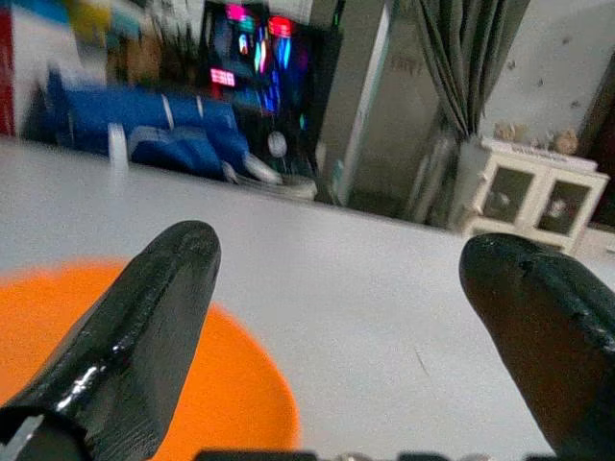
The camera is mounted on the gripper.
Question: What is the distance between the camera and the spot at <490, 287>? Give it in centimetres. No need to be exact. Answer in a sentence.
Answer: The depth of the spot at <490, 287> is 9 cm.

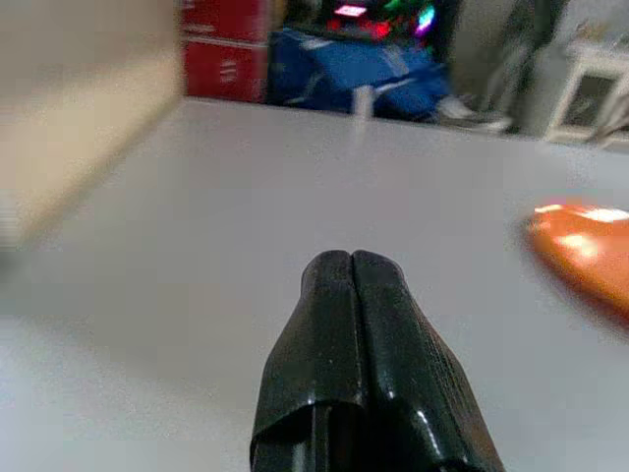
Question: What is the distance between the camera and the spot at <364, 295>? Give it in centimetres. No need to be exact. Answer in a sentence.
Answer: The depth of the spot at <364, 295> is 7 cm.

